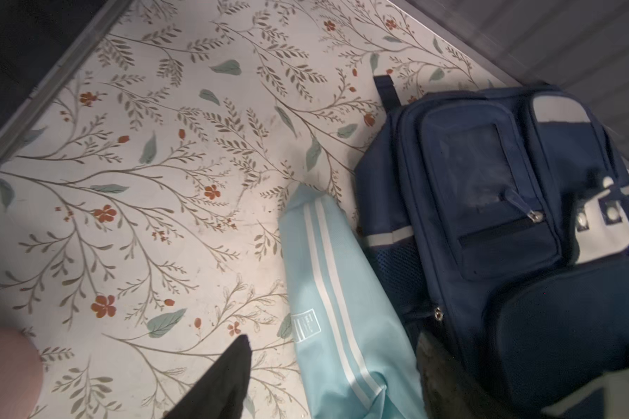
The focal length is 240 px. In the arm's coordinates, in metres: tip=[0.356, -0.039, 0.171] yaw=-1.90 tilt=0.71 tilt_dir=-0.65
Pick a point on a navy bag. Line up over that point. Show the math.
Navy bag: pixel (495, 189)
Going straight down, the gripper lands at: (293, 300)
Error right in the picture ~ 0.197 m
Error up in the picture ~ 0.098 m
Picture right, in the arm's axes = (cos(yaw), sin(yaw)) = (cos(-1.90), sin(-1.90)) = (-0.323, -0.946)
Picture up, in the arm's axes = (-sin(yaw), cos(yaw)) = (0.946, -0.323)
Move = error right * picture right + error up * picture up = 0.197 * (-0.323, -0.946) + 0.098 * (0.946, -0.323) = (0.029, -0.218) m
Goal = tip + move = (0.356, -0.039) + (0.029, -0.218) = (0.385, -0.257) m
Distance to move = sqrt(0.029**2 + (-0.218)**2) = 0.220 m
Lined up already (within 0.02 m)? 0.220 >= 0.02, so no
